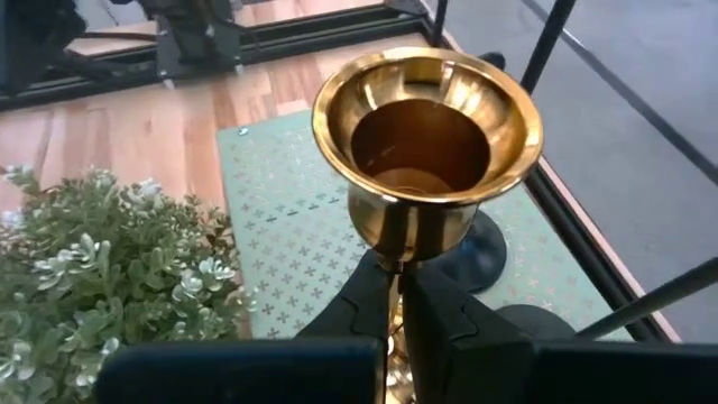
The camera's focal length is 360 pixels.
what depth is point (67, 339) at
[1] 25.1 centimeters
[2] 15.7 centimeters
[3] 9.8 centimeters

2

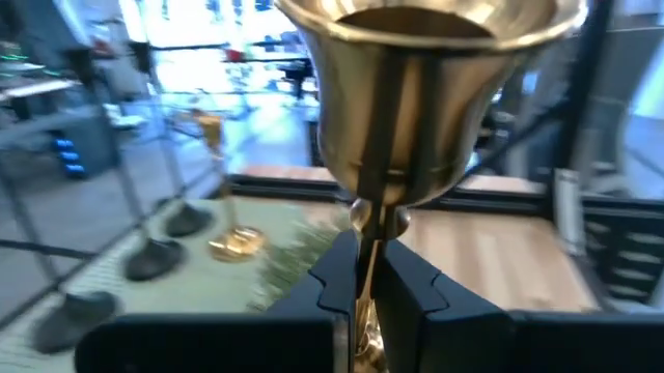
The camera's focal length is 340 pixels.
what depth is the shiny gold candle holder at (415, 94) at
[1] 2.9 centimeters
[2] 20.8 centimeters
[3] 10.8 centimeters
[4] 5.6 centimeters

4

